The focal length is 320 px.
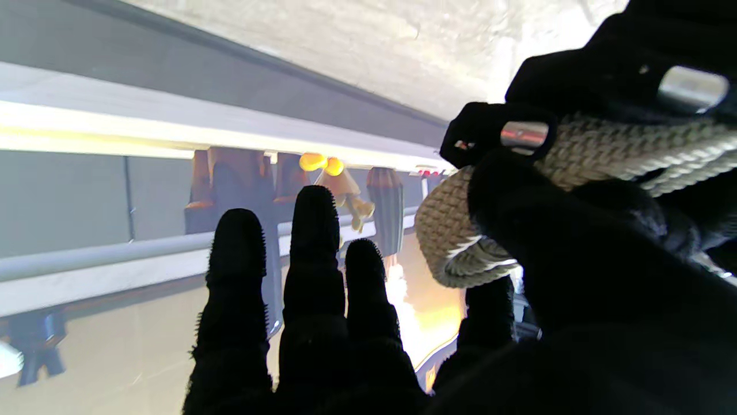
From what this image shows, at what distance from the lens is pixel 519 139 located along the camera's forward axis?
0.373 ft

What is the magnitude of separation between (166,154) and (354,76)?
0.329m

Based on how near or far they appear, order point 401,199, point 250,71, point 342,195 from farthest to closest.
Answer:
point 401,199
point 342,195
point 250,71

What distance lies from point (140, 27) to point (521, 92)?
1.264 ft

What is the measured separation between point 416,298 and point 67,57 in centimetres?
69.8

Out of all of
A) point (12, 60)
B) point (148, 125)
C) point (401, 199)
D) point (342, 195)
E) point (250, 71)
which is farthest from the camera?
point (401, 199)

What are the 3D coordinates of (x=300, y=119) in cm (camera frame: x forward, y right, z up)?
(48.8, -10.5, 13.7)

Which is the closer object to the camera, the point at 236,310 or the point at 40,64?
the point at 236,310

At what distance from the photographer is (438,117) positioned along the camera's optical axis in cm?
88.7

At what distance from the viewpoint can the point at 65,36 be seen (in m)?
0.277

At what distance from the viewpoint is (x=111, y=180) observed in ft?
0.980

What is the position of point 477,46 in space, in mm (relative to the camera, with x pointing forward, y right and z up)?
(386, 134, 198)

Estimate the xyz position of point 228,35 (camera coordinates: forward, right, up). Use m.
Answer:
(0.385, -0.172, 0.212)

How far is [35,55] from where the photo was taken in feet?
0.855

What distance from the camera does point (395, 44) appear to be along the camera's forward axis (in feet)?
1.281

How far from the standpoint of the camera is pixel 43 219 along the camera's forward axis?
261 mm

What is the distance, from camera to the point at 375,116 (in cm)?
64.7

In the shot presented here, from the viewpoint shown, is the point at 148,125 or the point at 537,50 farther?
the point at 537,50

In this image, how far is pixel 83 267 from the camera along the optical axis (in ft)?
0.919

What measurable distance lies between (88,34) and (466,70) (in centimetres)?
45.6

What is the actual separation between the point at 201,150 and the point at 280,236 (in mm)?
151

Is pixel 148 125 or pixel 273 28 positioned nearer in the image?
pixel 148 125

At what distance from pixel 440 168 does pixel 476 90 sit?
31.8cm
